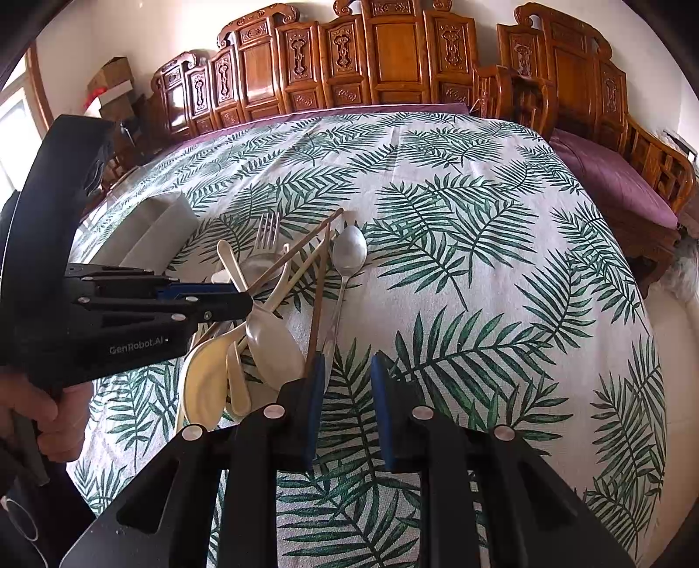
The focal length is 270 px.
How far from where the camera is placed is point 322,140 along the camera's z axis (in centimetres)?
43.1

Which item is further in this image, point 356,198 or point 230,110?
point 230,110

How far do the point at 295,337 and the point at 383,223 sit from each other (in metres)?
0.139

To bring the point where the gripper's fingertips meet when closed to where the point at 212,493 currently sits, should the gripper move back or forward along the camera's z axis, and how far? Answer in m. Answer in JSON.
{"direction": "back", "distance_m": 0.077}

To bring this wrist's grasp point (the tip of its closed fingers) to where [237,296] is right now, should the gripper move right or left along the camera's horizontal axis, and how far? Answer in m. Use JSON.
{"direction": "left", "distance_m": 0.072}

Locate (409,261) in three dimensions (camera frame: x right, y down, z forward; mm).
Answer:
(51, -27, 219)

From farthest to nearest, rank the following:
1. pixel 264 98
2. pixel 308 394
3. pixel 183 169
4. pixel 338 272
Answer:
pixel 264 98, pixel 183 169, pixel 338 272, pixel 308 394

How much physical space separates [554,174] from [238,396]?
1.579 ft

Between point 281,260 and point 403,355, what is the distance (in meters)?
0.124

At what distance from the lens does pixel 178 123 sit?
4.166 feet

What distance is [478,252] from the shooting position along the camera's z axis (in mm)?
215

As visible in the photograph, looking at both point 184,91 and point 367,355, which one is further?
point 184,91

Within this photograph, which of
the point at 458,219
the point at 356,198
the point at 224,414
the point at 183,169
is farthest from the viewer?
the point at 183,169

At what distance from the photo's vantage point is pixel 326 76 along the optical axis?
3.091ft

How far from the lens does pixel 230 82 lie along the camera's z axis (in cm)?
104.2

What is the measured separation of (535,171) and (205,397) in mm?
468

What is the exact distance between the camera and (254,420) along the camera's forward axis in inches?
2.87

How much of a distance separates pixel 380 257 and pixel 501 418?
157 millimetres

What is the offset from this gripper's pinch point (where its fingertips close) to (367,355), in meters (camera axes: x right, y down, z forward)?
(0.012, 0.003, 0.045)

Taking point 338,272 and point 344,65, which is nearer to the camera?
point 338,272

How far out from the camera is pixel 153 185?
1.691 feet

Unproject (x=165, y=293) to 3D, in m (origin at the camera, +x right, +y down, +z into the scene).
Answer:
(-0.113, -0.001, 0.139)

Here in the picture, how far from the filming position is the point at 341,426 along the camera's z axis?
0.147m

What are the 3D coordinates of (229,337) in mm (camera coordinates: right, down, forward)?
(-80, 29, 167)

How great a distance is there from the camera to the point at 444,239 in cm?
23.0

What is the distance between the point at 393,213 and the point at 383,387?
0.205 m

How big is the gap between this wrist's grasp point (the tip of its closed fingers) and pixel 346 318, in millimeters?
68
